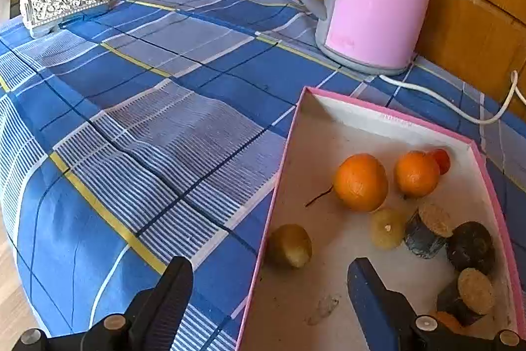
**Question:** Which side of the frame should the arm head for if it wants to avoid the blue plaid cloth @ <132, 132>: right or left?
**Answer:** right

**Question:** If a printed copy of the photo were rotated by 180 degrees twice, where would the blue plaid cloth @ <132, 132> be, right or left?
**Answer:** left

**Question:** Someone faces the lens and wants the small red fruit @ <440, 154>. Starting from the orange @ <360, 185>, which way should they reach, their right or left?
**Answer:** left

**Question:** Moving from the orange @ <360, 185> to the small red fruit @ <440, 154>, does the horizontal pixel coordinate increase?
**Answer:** yes

